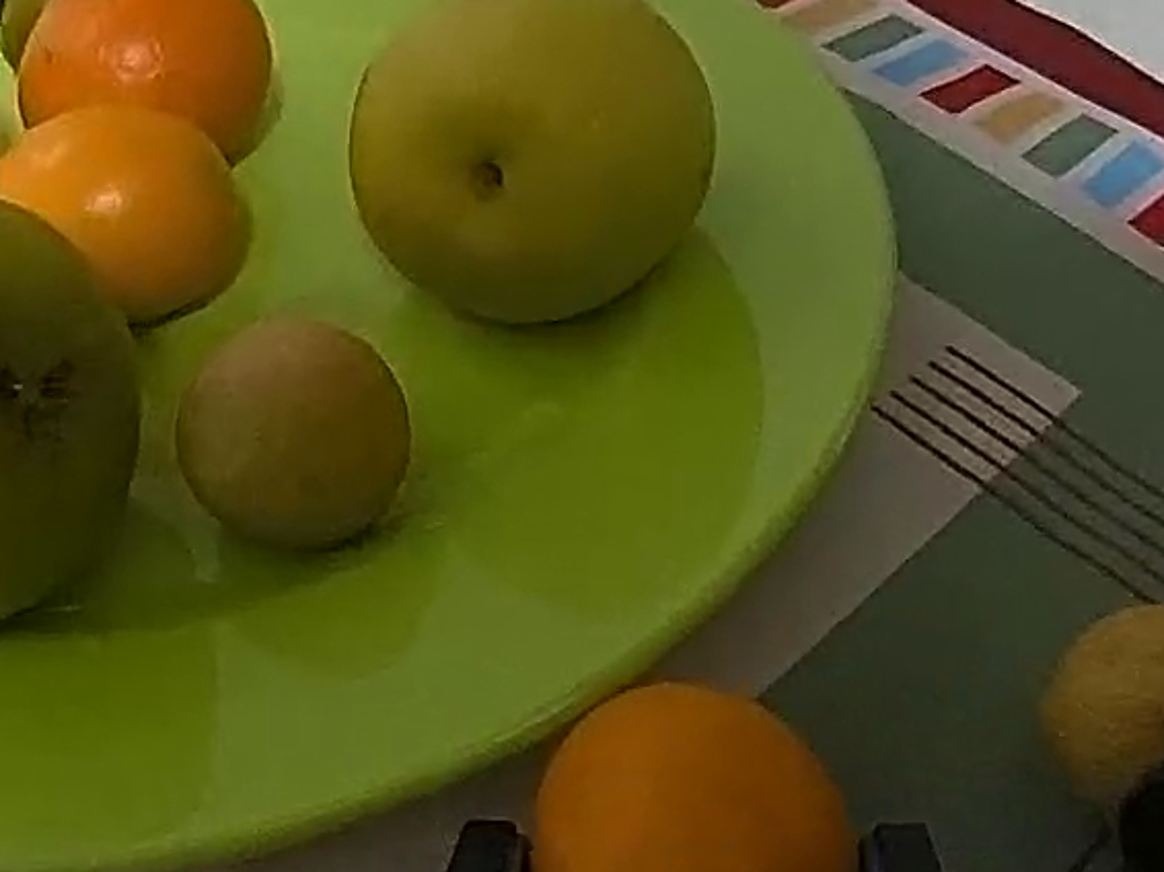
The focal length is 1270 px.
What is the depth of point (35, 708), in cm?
12.2
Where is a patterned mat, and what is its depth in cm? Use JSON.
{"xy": [1117, 291], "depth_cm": 20.8}
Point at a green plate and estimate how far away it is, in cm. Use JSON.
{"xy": [811, 291], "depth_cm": 17.1}
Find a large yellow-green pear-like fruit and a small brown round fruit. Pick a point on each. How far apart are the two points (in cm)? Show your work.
Large yellow-green pear-like fruit: pixel (533, 151), depth ≈ 14.8 cm
Small brown round fruit: pixel (293, 434), depth ≈ 13.5 cm
Gap across the image ≈ 4.4 cm
Depth gap = 14.8 − 13.5 = 1.3 cm
Total distance = √(gap across the image² + depth gap²) = √(4.4² + 1.3²) = 4.6 cm
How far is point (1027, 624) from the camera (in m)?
0.16
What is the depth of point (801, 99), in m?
0.20
